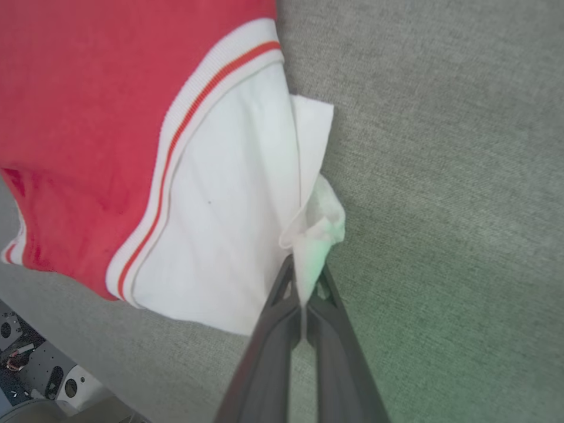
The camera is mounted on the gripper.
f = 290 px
Which of the two, the surface at <425, 47> or the surface at <69, 147>, is further from the camera? Answer: the surface at <69, 147>
Distance from the surface at <428, 388> to the surface at <86, 171> in millimeters? No need to be exact. Answer: roughly 185 mm
how far between the surface at <488, 131> and the surface at <69, 147>
Report lengths in millimeters. No need to be exact. Answer: roughly 196 mm
In this picture, how far from the camera is the surface at <372, 147> in millimeters? No need to be exact. Answer: roughly 121 mm
which is deeper the surface at <428, 388> or the surface at <86, 171> Answer: the surface at <86, 171>
Say how far the surface at <425, 47> is from the surface at <469, 309>. Report lengths in millimeters. No need to be exact. Answer: roughly 109 mm
